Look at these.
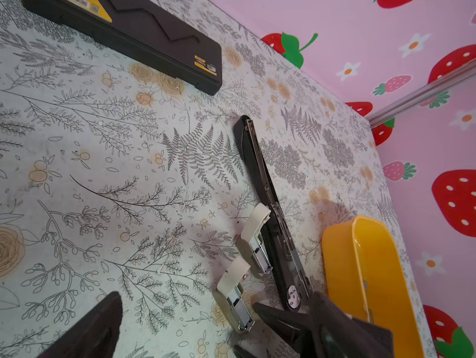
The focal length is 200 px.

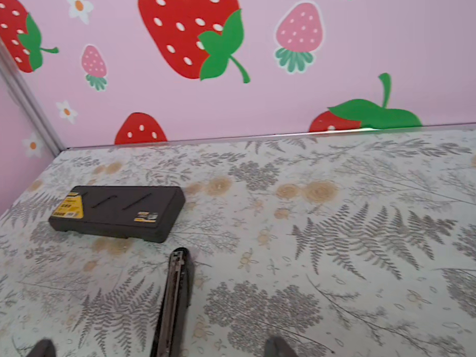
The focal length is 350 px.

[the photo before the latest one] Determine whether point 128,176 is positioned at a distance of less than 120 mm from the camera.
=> No.
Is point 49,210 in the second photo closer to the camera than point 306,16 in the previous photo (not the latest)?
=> No.
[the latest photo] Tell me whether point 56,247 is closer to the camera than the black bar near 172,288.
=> No.
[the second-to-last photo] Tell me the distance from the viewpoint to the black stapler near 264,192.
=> 309 mm.
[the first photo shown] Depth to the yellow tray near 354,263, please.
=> 326 mm.
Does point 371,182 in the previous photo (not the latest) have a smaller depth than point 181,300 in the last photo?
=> No.
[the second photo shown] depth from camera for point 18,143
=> 764 mm.
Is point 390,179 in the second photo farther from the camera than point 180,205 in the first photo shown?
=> Yes.
